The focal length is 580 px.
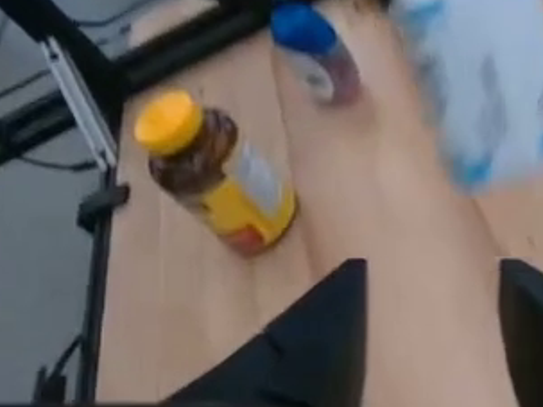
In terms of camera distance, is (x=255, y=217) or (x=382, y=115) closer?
(x=255, y=217)

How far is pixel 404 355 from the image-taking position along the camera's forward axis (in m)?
0.37

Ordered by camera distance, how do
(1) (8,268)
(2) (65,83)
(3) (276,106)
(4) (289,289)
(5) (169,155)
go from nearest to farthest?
(5) (169,155)
(4) (289,289)
(3) (276,106)
(2) (65,83)
(1) (8,268)

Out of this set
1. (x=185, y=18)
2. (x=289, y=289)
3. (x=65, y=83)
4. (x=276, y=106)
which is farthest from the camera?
(x=185, y=18)

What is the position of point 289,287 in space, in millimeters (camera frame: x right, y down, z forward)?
(16, 65, 456)

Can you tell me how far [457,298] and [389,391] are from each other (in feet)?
0.24

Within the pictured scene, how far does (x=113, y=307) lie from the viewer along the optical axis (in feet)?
1.79

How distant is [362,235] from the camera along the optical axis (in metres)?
0.45

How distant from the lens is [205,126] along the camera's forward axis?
1.394 feet

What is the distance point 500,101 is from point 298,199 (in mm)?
359

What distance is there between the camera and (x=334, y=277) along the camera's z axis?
0.312 ft

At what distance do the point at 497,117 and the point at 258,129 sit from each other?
44.5 cm

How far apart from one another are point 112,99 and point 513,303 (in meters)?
0.70

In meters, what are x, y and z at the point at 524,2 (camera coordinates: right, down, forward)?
(0.065, -0.052, 0.140)

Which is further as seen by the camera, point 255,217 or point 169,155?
point 255,217

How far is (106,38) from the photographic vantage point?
765 millimetres

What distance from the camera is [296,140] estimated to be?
0.55 meters

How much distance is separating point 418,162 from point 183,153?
0.595 feet

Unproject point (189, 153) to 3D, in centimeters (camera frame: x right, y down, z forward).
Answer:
(-5.4, -3.5, 42.0)

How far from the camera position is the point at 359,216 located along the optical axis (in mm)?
459

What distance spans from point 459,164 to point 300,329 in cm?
10.6

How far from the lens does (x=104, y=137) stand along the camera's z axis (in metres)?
0.69

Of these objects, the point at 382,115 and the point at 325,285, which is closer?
the point at 325,285
